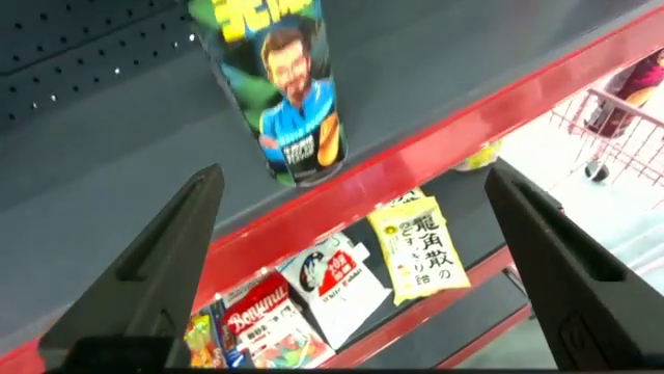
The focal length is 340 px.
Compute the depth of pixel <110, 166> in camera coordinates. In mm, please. 310 millimetres.
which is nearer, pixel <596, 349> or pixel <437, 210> Pixel <596, 349>.
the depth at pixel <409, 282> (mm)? 586 millimetres.
